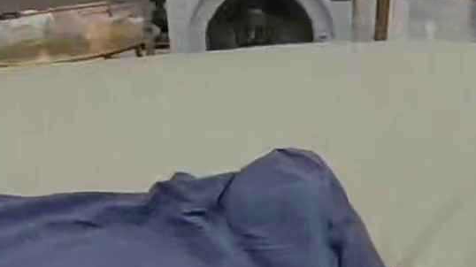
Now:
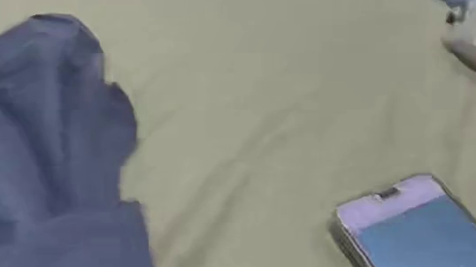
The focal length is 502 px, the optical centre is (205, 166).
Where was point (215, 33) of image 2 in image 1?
[461, 202]
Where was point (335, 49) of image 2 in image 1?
out of view
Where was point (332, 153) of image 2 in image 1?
out of view
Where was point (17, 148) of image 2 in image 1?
out of view
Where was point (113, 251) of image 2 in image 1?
out of view
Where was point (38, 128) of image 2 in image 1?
out of view
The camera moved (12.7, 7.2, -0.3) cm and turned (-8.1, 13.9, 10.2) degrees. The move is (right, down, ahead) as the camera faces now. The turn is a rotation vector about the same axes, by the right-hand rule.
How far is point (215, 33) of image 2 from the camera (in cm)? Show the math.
Match in image 1: (461, 202)
Lens distortion: too large to triangulate
Depth ~ 52.2 cm
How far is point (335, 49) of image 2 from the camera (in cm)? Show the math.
Match in image 1: out of view, so can't triangulate
Depth ~ 46.5 cm
